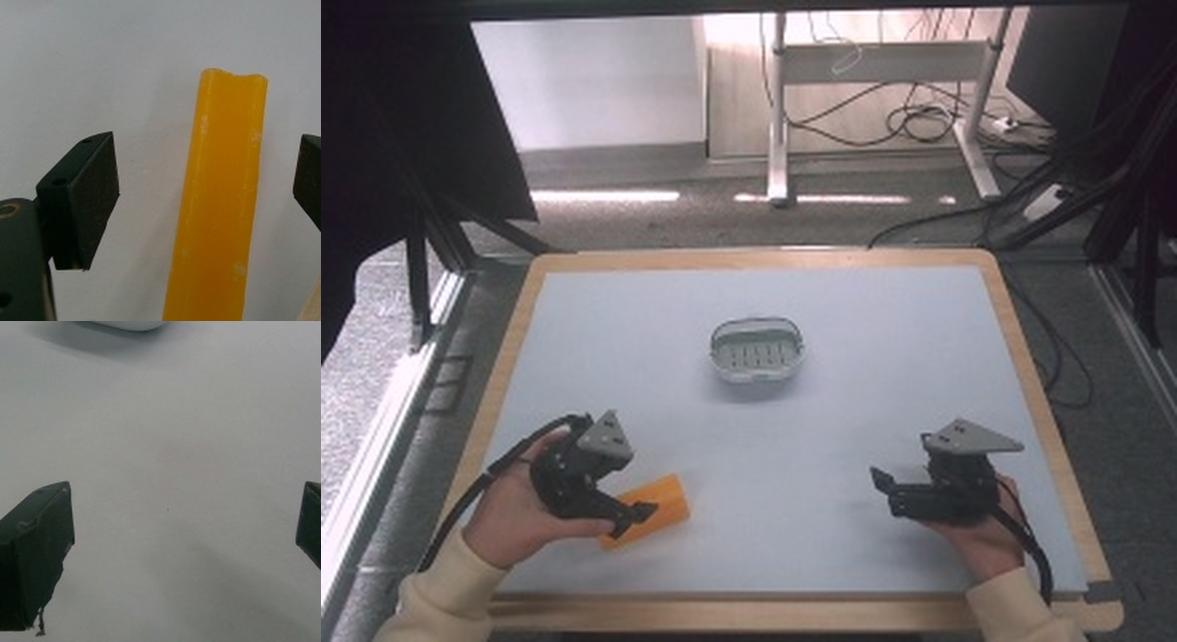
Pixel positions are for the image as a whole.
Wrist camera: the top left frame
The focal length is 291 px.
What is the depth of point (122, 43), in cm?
19.7
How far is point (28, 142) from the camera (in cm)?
18.3
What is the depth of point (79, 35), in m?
0.20
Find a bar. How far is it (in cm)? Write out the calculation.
Position in the image: (225, 201)
Edges: (183, 194), (254, 203)
Apparent size = sqrt((254 - 183)**2 + (203 - 194)**2) = 72 px
True size ~ 2.9 cm
Distance = focal length * true size / apparent size = 291 * 2.9 / 72 = 11.7 cm
